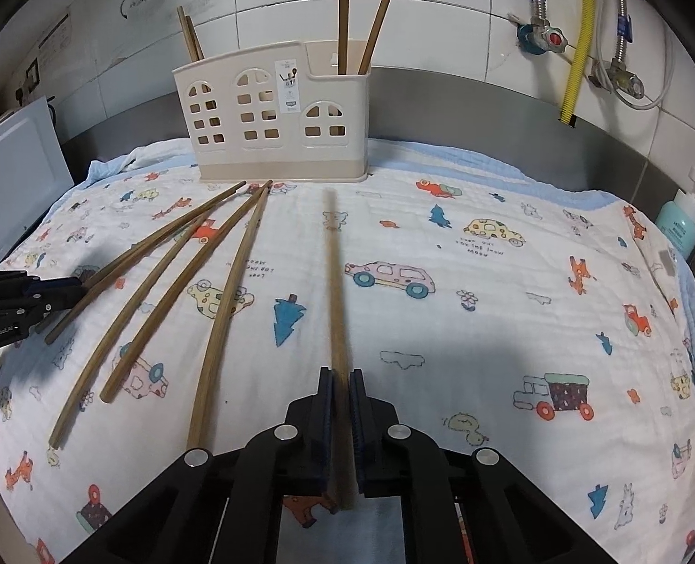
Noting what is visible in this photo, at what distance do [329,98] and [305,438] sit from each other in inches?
9.78

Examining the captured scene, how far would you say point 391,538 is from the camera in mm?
77

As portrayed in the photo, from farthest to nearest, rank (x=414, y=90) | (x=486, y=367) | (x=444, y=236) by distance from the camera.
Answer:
(x=414, y=90), (x=444, y=236), (x=486, y=367)

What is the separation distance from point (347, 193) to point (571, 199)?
29.8 cm

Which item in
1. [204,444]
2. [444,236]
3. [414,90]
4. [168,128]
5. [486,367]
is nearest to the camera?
[204,444]

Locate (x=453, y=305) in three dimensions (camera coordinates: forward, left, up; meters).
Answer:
(0.161, -0.062, -0.013)

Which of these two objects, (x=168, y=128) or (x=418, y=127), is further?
(x=168, y=128)

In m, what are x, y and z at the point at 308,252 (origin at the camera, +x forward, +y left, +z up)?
(0.192, 0.026, 0.020)

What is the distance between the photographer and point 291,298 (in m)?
0.163

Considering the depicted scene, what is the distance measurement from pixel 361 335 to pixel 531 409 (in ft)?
0.324

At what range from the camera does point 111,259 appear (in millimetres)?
199

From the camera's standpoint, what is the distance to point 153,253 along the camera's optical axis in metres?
0.200

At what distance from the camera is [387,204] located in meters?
0.240

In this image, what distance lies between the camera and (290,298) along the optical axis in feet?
0.534

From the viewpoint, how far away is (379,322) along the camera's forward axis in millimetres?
152

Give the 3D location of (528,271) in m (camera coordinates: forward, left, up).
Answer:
(0.183, -0.134, 0.010)

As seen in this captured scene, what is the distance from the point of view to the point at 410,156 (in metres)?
0.320

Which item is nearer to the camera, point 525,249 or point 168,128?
point 525,249

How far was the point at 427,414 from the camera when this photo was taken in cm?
11.6

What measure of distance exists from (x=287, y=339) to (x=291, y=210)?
0.415 ft

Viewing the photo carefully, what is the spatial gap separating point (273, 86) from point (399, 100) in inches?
6.74

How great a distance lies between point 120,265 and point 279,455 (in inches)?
8.70

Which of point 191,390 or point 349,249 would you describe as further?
point 349,249
